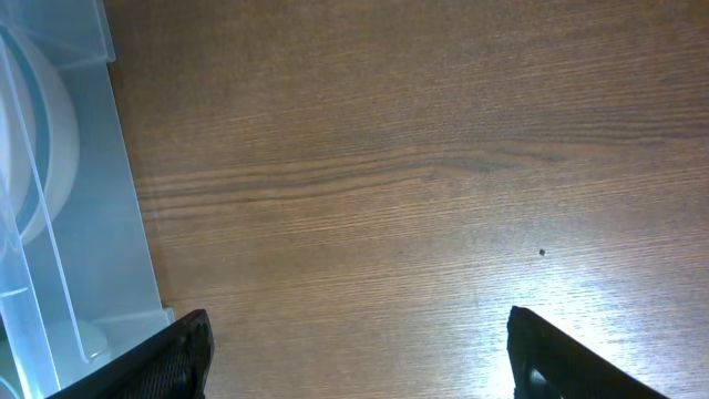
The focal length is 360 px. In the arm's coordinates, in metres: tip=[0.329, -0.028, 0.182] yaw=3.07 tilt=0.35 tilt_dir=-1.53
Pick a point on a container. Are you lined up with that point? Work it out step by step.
Container: pixel (82, 310)
Going straight down, the gripper lands at: (362, 222)
Error right in the image ≈ -0.238 m
Error up in the image ≈ -0.080 m
Image right, in the arm's axes = (cos(yaw), sin(yaw)) = (cos(3.07), sin(3.07)) = (-0.997, 0.072)
Image up, in the arm's axes = (-sin(yaw), cos(yaw)) = (-0.072, -0.997)
Move = error right * image right + error up * image up = -0.238 * (-0.997, 0.072) + (-0.080) * (-0.072, -0.997) = (0.243, 0.063) m
Goal = tip + move = (0.329, -0.028) + (0.243, 0.063) = (0.572, 0.035) m
Length of the move = sqrt(0.243^2 + 0.063^2) = 0.251 m
Lined up (within 0.02 m)? 0.251 >= 0.02, so no
